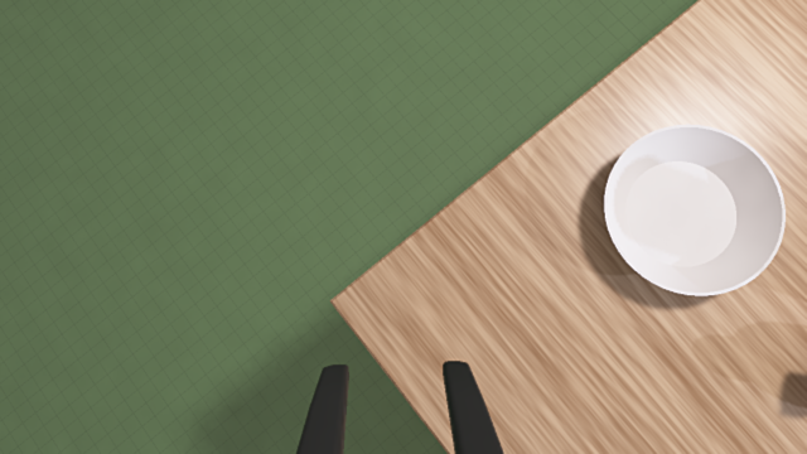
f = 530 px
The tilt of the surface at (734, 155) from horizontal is 47 deg.
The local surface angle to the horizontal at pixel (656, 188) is 0 deg.
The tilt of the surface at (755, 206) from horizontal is 46 deg.
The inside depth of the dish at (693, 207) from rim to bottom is 23 mm.
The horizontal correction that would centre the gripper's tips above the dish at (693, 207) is 229 mm.
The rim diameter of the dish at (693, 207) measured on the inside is 130 mm.
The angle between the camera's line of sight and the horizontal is 80 deg.
